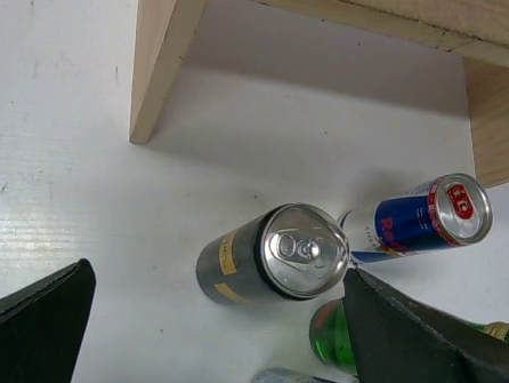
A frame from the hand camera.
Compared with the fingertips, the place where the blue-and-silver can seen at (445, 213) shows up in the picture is higher.
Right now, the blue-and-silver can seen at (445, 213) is 22.4 centimeters from the gripper tips.
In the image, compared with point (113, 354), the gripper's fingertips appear higher.
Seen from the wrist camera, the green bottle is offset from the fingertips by 8.3 centimeters to the right.
